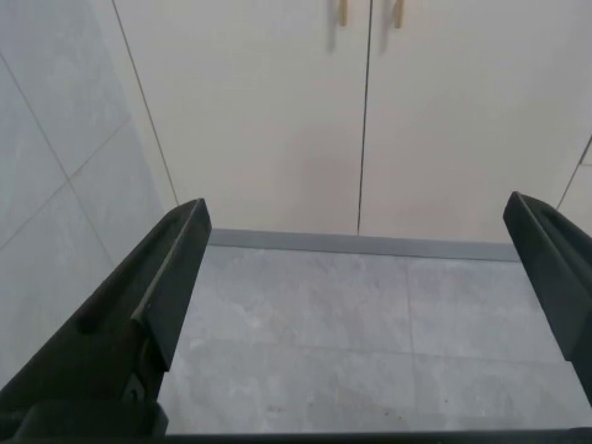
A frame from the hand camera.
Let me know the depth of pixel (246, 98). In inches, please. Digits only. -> 28.2
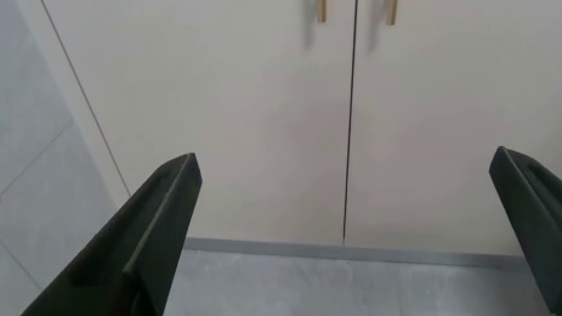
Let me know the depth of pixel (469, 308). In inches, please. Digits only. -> 29.9
